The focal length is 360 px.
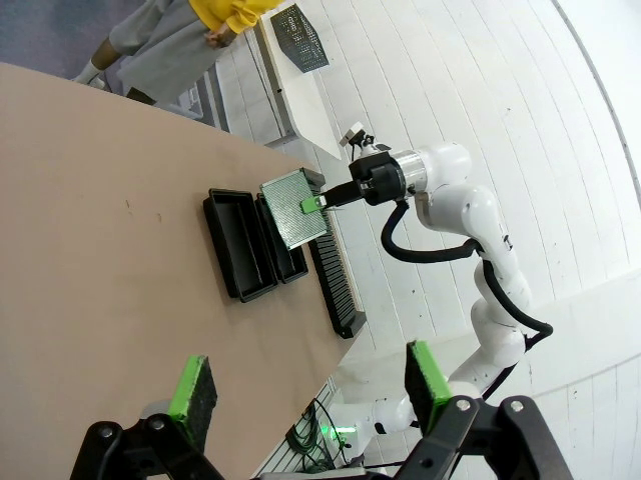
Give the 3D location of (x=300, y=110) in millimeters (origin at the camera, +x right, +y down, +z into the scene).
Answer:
(-68, -510, 1311)

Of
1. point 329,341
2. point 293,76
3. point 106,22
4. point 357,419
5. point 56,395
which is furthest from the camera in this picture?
point 106,22

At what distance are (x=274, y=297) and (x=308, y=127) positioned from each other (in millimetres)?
841

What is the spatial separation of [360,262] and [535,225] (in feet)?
3.50

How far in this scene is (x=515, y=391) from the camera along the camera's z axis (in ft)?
5.82

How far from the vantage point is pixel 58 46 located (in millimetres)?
1194

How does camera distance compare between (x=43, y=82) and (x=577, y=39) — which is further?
(x=577, y=39)

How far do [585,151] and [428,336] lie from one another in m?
1.46

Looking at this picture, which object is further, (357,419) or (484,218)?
(357,419)

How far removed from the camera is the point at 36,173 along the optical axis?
29.1 centimetres

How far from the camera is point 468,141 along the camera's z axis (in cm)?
191.2

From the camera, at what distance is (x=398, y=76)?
2.02 metres

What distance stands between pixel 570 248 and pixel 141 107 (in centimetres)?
212.4

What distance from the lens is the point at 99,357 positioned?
31.4 cm

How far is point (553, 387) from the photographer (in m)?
1.69

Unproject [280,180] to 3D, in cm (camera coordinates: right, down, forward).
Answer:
(-6.2, -10.6, 58.6)

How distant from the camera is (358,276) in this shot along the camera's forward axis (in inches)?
85.46

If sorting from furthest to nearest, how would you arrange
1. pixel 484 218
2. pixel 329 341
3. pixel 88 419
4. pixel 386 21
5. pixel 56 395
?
pixel 386 21 > pixel 329 341 > pixel 484 218 > pixel 88 419 > pixel 56 395

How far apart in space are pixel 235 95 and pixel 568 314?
2.64m

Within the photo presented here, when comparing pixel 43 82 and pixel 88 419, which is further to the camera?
pixel 43 82

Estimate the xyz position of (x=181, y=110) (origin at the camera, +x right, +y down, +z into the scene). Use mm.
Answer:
(-831, -814, 1986)

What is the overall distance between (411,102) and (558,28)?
1136mm

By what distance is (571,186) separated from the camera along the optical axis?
1714 mm
